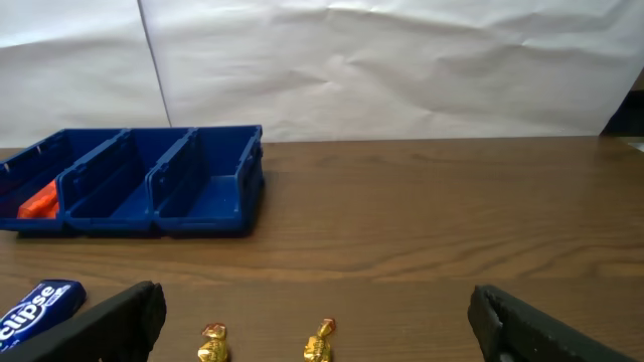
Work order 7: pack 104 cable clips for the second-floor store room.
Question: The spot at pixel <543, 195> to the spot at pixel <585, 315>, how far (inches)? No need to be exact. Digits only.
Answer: 8

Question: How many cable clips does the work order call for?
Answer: 104 cable clips

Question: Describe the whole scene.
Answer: A wooden table stands in front of a wrinkled white sheet, with three blue open-topped bins in a row on the left and something orange-red in the leftmost one. Nearer the camera are two shiny gold-wrapped items and a dark blue packet with white lettering. Two black gripper fingers reach in from the bottom of the view.

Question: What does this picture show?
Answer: It shows a wooden tabletop with blue bins, small wrapped items and a black gripper, in front of a white sheet.

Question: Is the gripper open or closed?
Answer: It is open.

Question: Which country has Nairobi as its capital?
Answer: Kenya

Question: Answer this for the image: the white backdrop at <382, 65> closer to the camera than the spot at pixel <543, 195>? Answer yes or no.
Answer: No.

